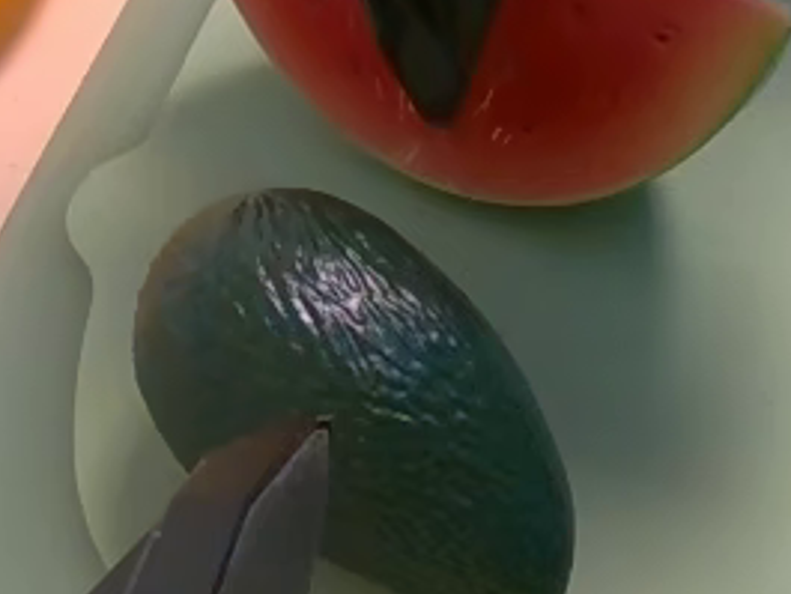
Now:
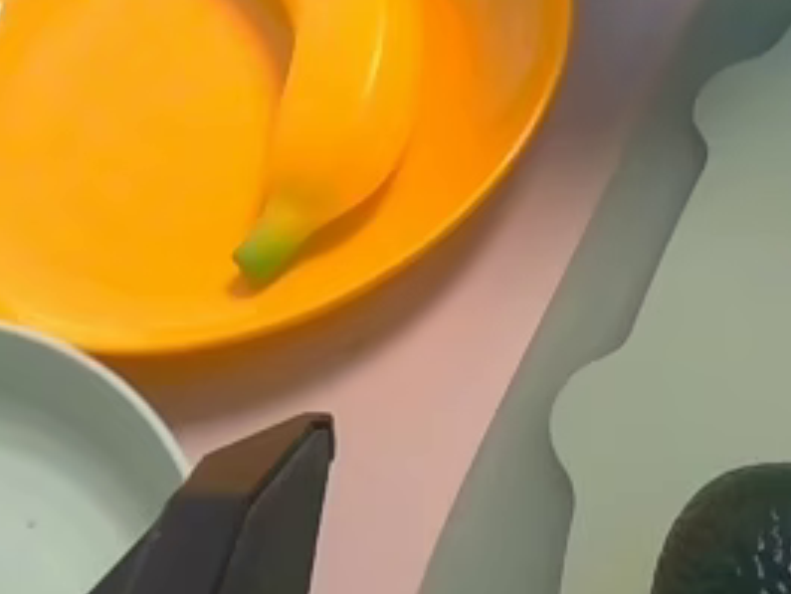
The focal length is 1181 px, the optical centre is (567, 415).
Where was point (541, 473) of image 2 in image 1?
[59, 266]
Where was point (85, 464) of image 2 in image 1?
out of view
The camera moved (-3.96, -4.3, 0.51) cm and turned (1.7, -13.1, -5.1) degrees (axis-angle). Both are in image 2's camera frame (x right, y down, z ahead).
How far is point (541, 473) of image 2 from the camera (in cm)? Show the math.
Match in image 1: (59, 266)
Lens distortion: small
Corrected for the turn = (59, 266) rotated by (-1.7, 13.1, 5.1) degrees = (368, 280)
Disparity in y = 280 − 473 = -193 px
Pixels from centre = 280 − 415 = -135 px
Depth = (focal length × move down − pixels from centre × move ahead) ÷ disparity = (1181 × (-4.3) − (-135) × 0.51) ÷ (-193) = (-5078.3 − (-68.85)) ÷ (-193) = -5009.45 ÷ (-193) = 26.0 cm
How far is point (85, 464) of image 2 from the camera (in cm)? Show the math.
Match in image 1: out of view, so can't triangulate
Depth by eye ≈ 27.0 cm
